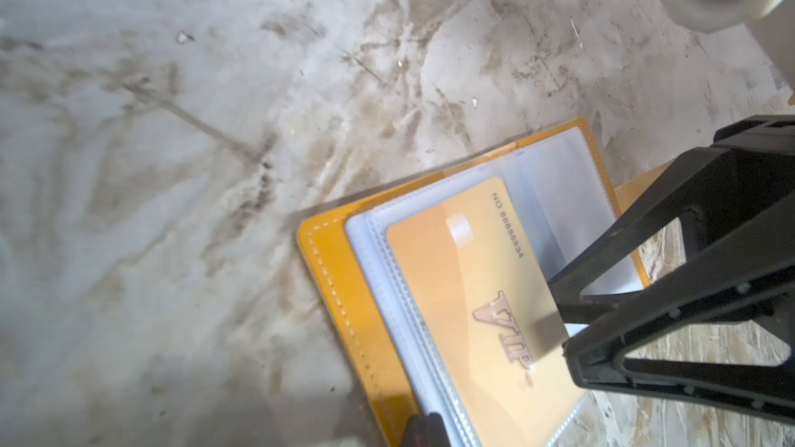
Longest side of the gold card — how long? Answer in mm. Roughly is fine. Just the number.
=> 86
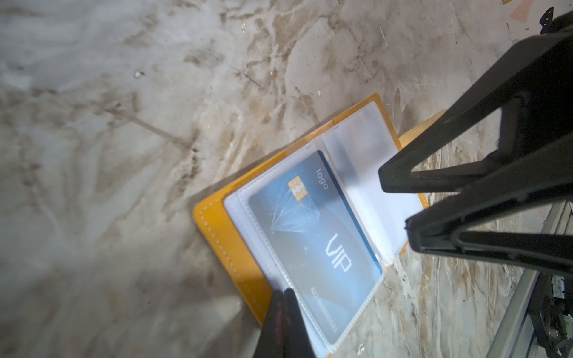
Longest side of the teal VIP credit card — how long? Answer in mm. Roughly is fine. Just the number.
=> 85
